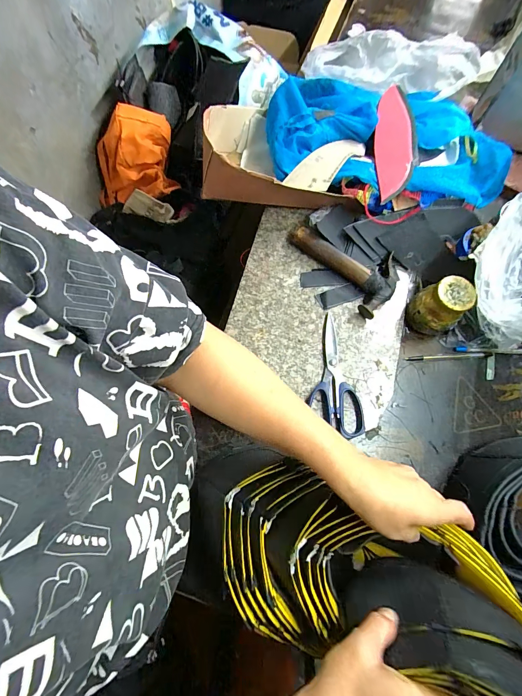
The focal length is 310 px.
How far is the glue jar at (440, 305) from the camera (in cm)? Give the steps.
Edges: (411, 329), (469, 281)
Physical span ≈ 11.3 cm
Apparent span = √((469 − 411)² + (329 − 281)²) = 75 px
Depth = focal length × physical span / apparent span = 310 × 11.3 / 75 = 46.7 cm
